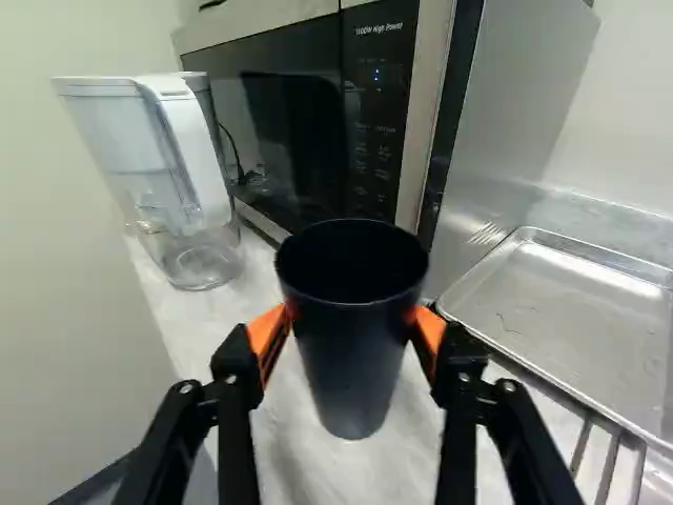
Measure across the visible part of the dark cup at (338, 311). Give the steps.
Physical size ≈ 14.2 cm
Opposite edges: (315, 403), (362, 219)
Apparent size = √((362 − 315)² + (403 − 219)²) = 190 px
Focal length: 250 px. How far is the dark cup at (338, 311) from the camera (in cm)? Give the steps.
Distance from the camera = focal length × physical size ÷ apparent size = 250 × 14.2 ÷ 190 = 18.7 cm
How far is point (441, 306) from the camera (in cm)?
30.4
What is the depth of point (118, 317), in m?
0.68
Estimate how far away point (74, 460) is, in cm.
73.3
